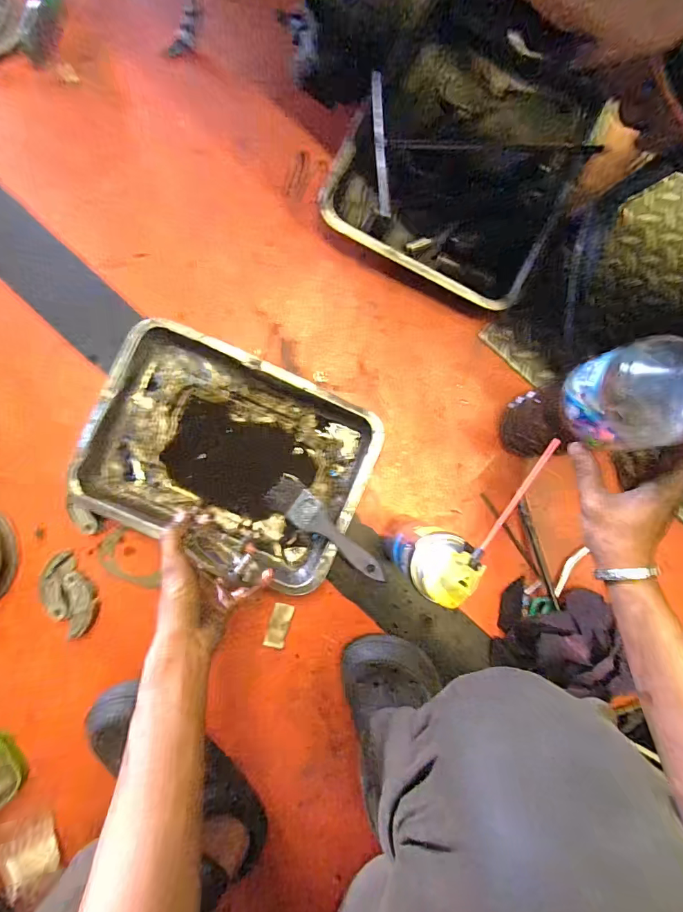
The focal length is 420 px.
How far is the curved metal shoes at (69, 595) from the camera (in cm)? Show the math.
Opposite edges: (46, 564), (90, 630)
Real span across the view ~ 10.3 cm
Span in pixels = sqrt((90 - 46)**2 + (630 - 564)**2) = 79 px
Depth = focal length * real span / span in pixels = 420 * 10.3 / 79 = 54.8 cm
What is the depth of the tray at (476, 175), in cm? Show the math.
Opposite edges: (510, 73), (407, 271)
Real span across the view ~ 30.1 cm
Span in pixels = sqrt((510 - 407)**2 + (271 - 73)**2) = 223 px
Depth = focal length * real span / span in pixels = 420 * 30.1 / 223 = 56.7 cm
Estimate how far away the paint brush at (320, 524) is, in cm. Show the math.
Opposite edges: (276, 482), (382, 582)
Real span across the view ~ 18.3 cm
Span in pixels = sqrt((382 - 276)**2 + (582 - 482)**2) = 146 px
Depth = focal length * real span / span in pixels = 420 * 18.3 / 146 = 52.6 cm
